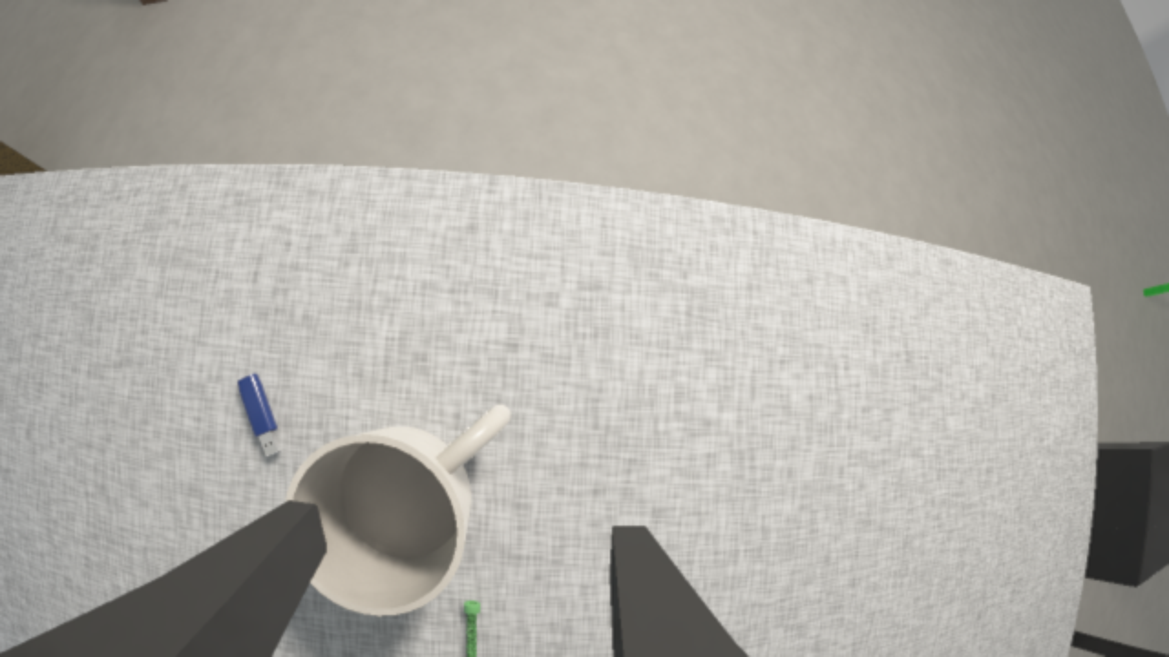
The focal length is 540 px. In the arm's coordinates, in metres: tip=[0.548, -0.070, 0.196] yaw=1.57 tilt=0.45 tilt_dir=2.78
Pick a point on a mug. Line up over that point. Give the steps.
Mug: at (391, 513)
Going straight down, the gripper lands at: (477, 454)
Error right in the image ≈ -0.046 m
Error up in the image ≈ -0.034 m
Image right, in the arm's axes = (cos(yaw), sin(yaw)) = (cos(1.57), sin(1.57)) = (0.001, 1.000)
Image up, in the arm's axes = (-sin(yaw), cos(yaw)) = (-1.000, 0.001)
Move = error right × image right + error up × image up = -0.046 × (0.001, 1.000) + (-0.034) × (-1.000, 0.001) = (0.034, -0.046) m
New position = tip + move = (0.548, -0.070) + (0.034, -0.046) = (0.582, -0.116) m
Distance to move = √(0.034² + (-0.046)²) = 0.057 m
Lined up to begin with (within 0.02 m)? 0.057 ≥ 0.02, so no
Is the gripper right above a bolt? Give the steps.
Bolt: at (472, 626)
Going straight down, the gripper lands at: (477, 454)
Error right in the image ≈ -0.003 m
Error up in the image ≈ -0.097 m
Image right, in the arm's axes = (cos(yaw), sin(yaw)) = (cos(1.57), sin(1.57)) = (0.001, 1.000)
Image up, in the arm's axes = (-sin(yaw), cos(yaw)) = (-1.000, 0.001)
Move = error right × image right + error up × image up = -0.003 × (0.001, 1.000) + (-0.097) × (-1.000, 0.001) = (0.097, -0.003) m
New position = tip + move = (0.548, -0.070) + (0.097, -0.003) = (0.645, -0.073) m
Distance to move = √(0.097² + (-0.003)²) = 0.097 m
Lined up (within 0.02 m)? 0.097 ≥ 0.02, so no
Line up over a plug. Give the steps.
Plug: at (258, 413)
Going straight down, the gripper lands at: (477, 454)
Error right in the image ≈ -0.122 m
Error up in the image ≈ 0.015 m
Image right, in the arm's axes = (cos(yaw), sin(yaw)) = (cos(1.57), sin(1.57)) = (0.001, 1.000)
Image up, in the arm's axes = (-sin(yaw), cos(yaw)) = (-1.000, 0.001)
Move = error right × image right + error up × image up = -0.122 × (0.001, 1.000) + 0.015 × (-1.000, 0.001) = (-0.015, -0.122) m
New position = tip + move = (0.548, -0.070) + (-0.015, -0.122) = (0.533, -0.192) m
Distance to move = √((-0.015)² + (-0.122)²) = 0.123 m
Lined up to begin with (within 0.02 m)? 0.123 ≥ 0.02, so no
